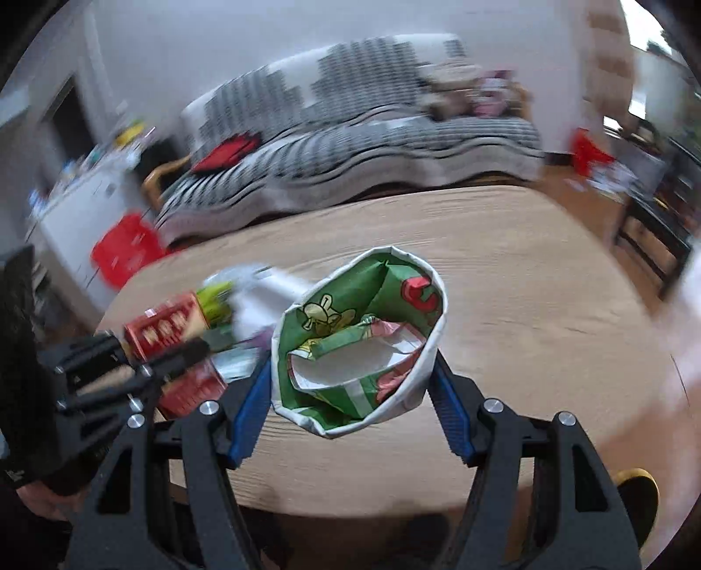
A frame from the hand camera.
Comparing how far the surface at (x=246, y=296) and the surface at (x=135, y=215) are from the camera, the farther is the surface at (x=135, y=215).
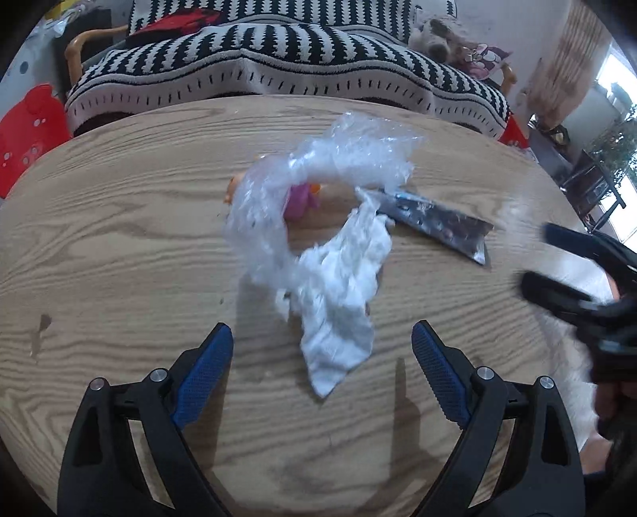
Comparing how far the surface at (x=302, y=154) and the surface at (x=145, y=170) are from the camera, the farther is the surface at (x=145, y=170).
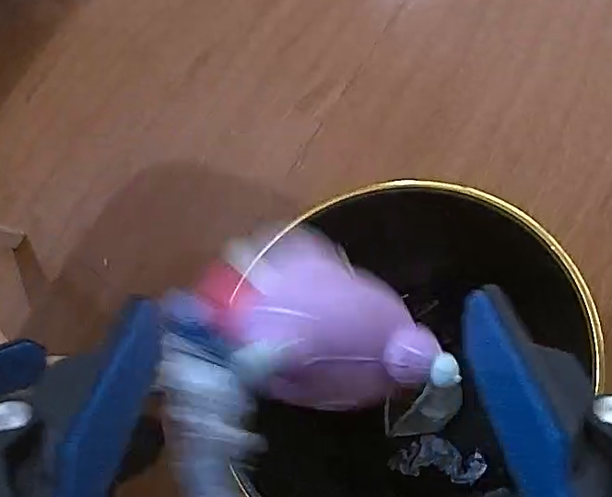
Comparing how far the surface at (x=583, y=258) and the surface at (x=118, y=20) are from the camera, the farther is the surface at (x=118, y=20).
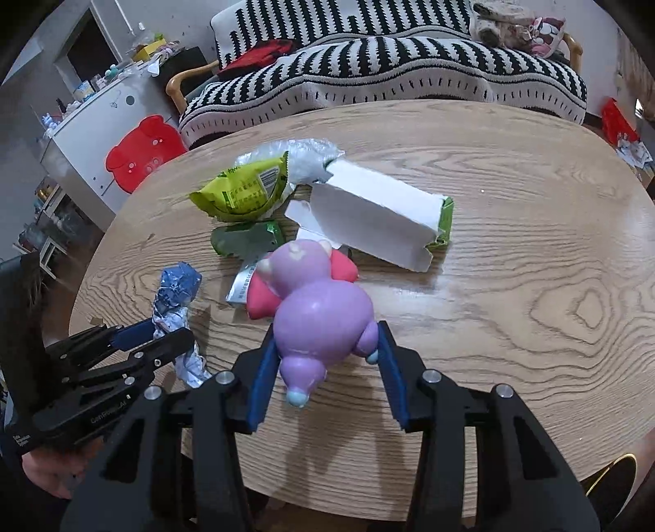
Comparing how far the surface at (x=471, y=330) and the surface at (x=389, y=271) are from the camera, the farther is the surface at (x=389, y=271).
